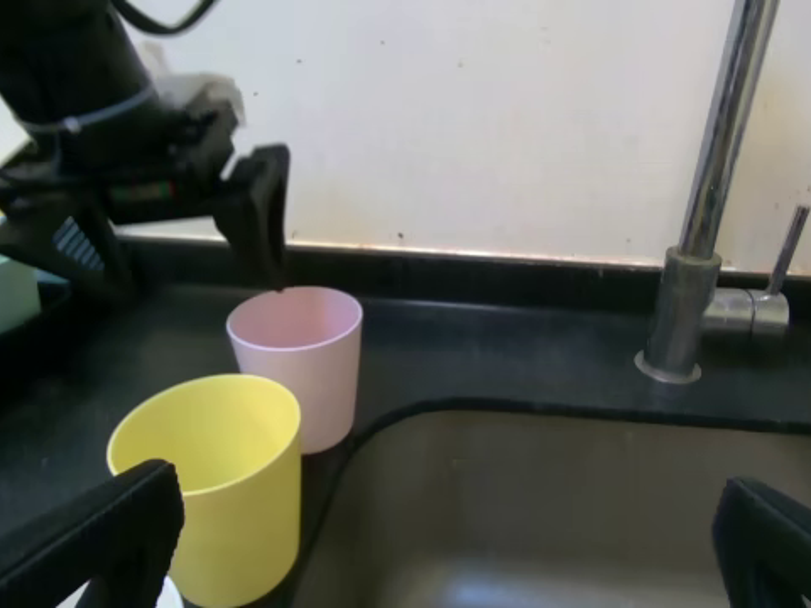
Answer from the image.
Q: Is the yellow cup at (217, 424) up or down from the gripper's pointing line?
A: down
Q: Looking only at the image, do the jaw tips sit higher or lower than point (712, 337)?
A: lower
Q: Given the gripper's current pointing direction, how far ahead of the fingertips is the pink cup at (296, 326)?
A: 0.224 m
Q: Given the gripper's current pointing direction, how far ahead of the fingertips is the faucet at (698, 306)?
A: 0.264 m
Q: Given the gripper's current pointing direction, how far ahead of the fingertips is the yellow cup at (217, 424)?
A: 0.128 m
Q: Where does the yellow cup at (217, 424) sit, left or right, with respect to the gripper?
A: left
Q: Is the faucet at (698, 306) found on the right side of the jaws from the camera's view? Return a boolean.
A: true
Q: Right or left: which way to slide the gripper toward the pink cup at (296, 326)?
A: left
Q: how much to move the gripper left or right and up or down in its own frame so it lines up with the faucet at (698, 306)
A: 0.163 m to the right, then 0.104 m down
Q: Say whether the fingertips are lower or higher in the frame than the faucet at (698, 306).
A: lower
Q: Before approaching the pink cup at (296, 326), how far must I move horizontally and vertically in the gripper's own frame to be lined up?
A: 0.102 m to the left, then 0.100 m down
